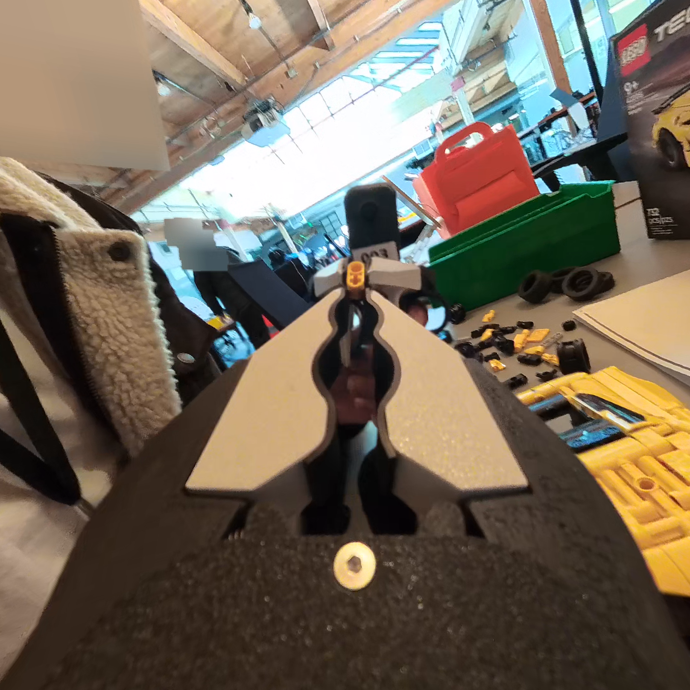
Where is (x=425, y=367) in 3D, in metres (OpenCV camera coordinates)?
(0.022, 0.006, 0.092)

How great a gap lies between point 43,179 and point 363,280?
317 mm

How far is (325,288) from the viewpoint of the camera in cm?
17.5

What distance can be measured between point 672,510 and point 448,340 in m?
0.384

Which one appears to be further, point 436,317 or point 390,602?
point 436,317

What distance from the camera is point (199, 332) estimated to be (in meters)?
0.375

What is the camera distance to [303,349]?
99 millimetres

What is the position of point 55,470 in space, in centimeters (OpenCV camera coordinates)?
(-17.6, 7.5, 22.2)

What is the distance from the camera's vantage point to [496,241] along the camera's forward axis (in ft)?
1.647

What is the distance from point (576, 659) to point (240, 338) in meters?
4.494

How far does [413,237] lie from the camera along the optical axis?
9.171 feet

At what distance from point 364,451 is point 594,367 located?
23.0 centimetres

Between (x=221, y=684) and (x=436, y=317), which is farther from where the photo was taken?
(x=436, y=317)

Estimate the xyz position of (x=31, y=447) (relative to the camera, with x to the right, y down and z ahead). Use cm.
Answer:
(-18.8, 6.1, 22.0)

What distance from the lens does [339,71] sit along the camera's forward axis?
4427 millimetres

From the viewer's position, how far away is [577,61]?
4.316m

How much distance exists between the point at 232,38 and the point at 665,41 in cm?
484.6

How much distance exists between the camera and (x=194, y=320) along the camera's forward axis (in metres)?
0.382

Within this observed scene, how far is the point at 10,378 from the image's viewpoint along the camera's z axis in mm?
214

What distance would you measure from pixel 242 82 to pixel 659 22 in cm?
511.6

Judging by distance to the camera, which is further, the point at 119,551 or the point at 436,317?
the point at 436,317
